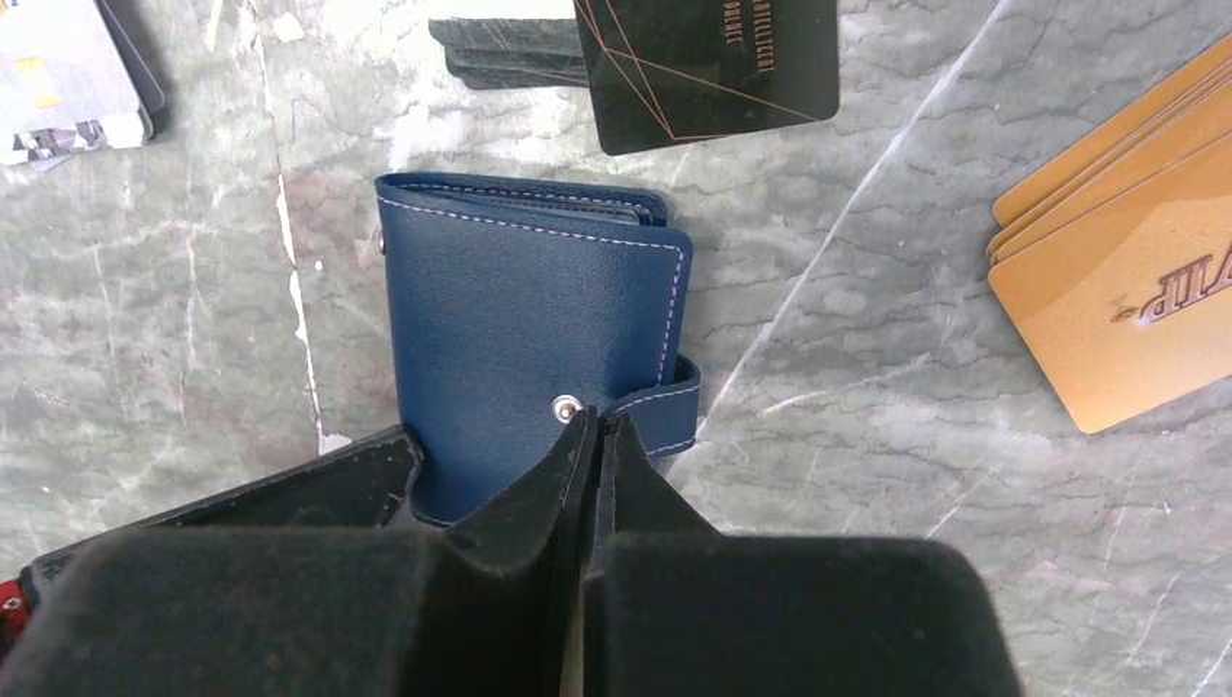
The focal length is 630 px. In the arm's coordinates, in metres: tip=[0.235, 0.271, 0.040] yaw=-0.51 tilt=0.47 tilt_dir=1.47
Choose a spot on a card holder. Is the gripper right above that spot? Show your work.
Card holder: pixel (525, 321)
Where the gripper would land: (614, 400)
Error right in the picture ≈ -0.022 m
Error up in the picture ≈ 0.020 m
Picture right, in the arm's axes = (cos(yaw), sin(yaw)) = (cos(-0.51), sin(-0.51)) = (0.873, -0.488)
Picture up, in the arm's axes = (-sin(yaw), cos(yaw)) = (0.488, 0.873)
Move = error right * picture right + error up * picture up = -0.022 * (0.873, -0.488) + 0.020 * (0.488, 0.873) = (-0.009, 0.028) m
Goal = tip + move = (0.235, 0.271) + (-0.009, 0.028) = (0.226, 0.299) m
Length of the move = sqrt((-0.009)^2 + 0.028^2) = 0.029 m
Lined up (within 0.02 m)? 0.029 >= 0.02, so no
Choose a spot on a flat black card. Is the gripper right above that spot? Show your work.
Flat black card: pixel (712, 66)
Where the gripper would land: (614, 400)
Error right in the picture ≈ 0.019 m
Error up in the picture ≈ 0.077 m
Picture right, in the arm's axes = (cos(yaw), sin(yaw)) = (cos(-0.51), sin(-0.51)) = (0.873, -0.488)
Picture up, in the arm's axes = (-sin(yaw), cos(yaw)) = (0.488, 0.873)
Move = error right * picture right + error up * picture up = 0.019 * (0.873, -0.488) + 0.077 * (0.488, 0.873) = (0.054, 0.058) m
Goal = tip + move = (0.235, 0.271) + (0.054, 0.058) = (0.289, 0.329) m
Length of the move = sqrt(0.054^2 + 0.058^2) = 0.079 m
Lined up (within 0.02 m)? 0.079 >= 0.02, so no
